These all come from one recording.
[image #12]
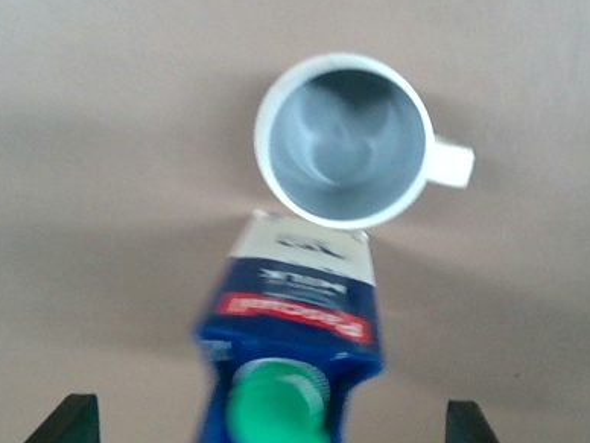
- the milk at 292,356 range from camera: 22.0 cm
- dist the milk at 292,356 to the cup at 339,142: 18.1 cm
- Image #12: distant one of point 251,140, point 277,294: point 251,140
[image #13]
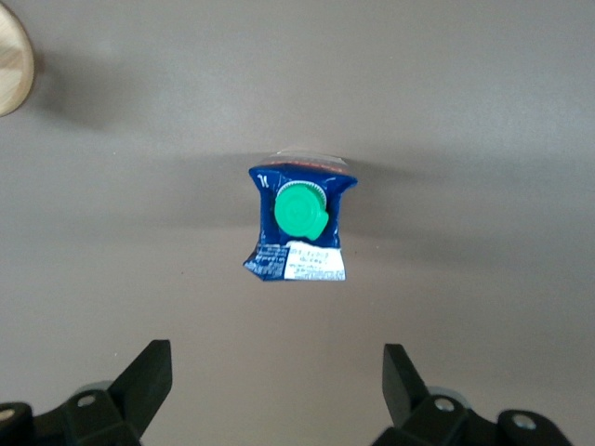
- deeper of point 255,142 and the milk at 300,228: point 255,142
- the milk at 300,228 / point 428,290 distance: 28.2 cm
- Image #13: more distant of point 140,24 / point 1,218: point 1,218
